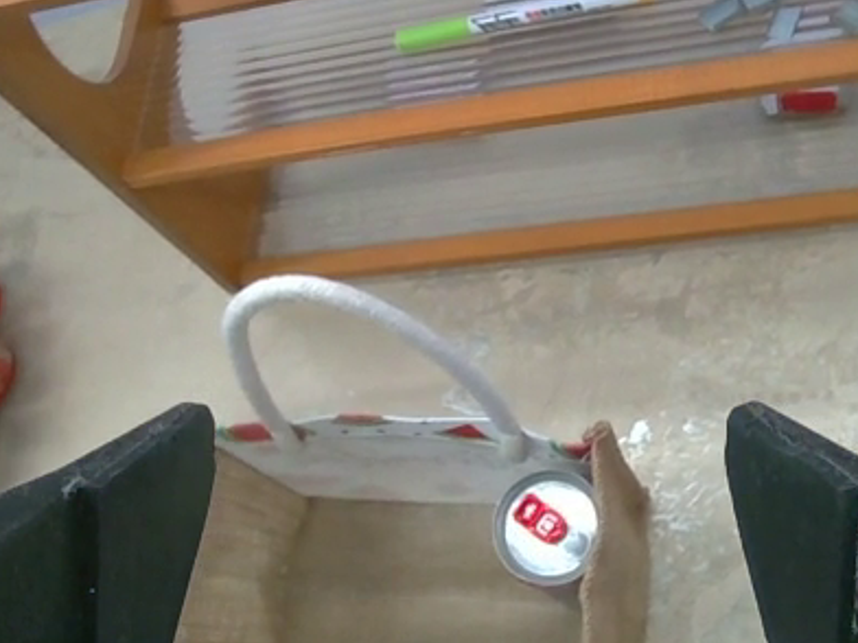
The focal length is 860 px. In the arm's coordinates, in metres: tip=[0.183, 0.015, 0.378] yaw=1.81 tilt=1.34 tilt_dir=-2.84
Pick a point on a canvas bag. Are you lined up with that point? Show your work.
Canvas bag: pixel (357, 615)
Where the gripper would land if lowered vertically: (638, 620)
Gap right in the image ≈ -0.172 m
Gap up in the image ≈ 0.015 m
Image right, in the arm's axes = (cos(yaw), sin(yaw)) = (cos(1.81), sin(1.81)) = (-0.237, 0.972)
Image up, in the arm's axes = (-sin(yaw), cos(yaw)) = (-0.972, -0.237)
Move = gap right × image right + gap up × image up = -0.172 × (-0.237, 0.972) + 0.015 × (-0.972, -0.237) = (0.026, -0.171) m
New position = tip + move = (0.183, 0.015) + (0.026, -0.171) = (0.209, -0.156) m
Distance to move = √(0.026² + (-0.171)²) = 0.173 m
Lined up (within 0.02 m)? 0.173 ≥ 0.02, so no
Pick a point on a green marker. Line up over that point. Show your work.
Green marker: pixel (541, 12)
Where the gripper would land if lowered vertically: (638, 620)
Gap right in the image ≈ -0.017 m
Gap up in the image ≈ 0.298 m
Image right, in the arm's axes = (cos(yaw), sin(yaw)) = (cos(1.81), sin(1.81)) = (-0.237, 0.972)
Image up, in the arm's axes = (-sin(yaw), cos(yaw)) = (-0.972, -0.237)
Move = gap right × image right + gap up × image up = -0.017 × (-0.237, 0.972) + 0.298 × (-0.972, -0.237) = (-0.286, -0.087) m
New position = tip + move = (0.183, 0.015) + (-0.286, -0.087) = (-0.103, -0.072) m
Distance to move = √((-0.286)² + (-0.087)²) = 0.299 m
Already lined up (within 0.02 m)? 0.299 ≥ 0.02, so no
